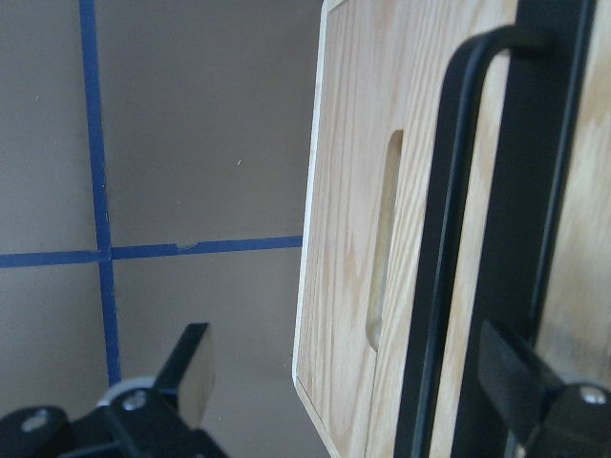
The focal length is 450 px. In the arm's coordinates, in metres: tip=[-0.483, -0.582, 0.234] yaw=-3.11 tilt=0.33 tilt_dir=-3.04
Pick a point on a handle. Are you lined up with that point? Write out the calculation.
Handle: at (465, 73)
Where the gripper would land: (243, 227)
Error right in the picture ≈ 0.028 m
Error up in the picture ≈ 0.086 m
Picture right, in the arm's axes = (cos(yaw), sin(yaw)) = (cos(-3.11), sin(-3.11)) = (-1.000, -0.032)
Picture up, in the arm's axes = (-sin(yaw), cos(yaw)) = (0.032, -1.000)
Move = error right * picture right + error up * picture up = 0.028 * (-1.000, -0.032) + 0.086 * (0.032, -1.000) = (-0.025, -0.087) m
Goal = tip + move = (-0.483, -0.582) + (-0.025, -0.087) = (-0.508, -0.669) m
Length of the move = sqrt((-0.025)^2 + (-0.087)^2) = 0.091 m
Lined up (within 0.02 m)? 0.091 >= 0.02, so no
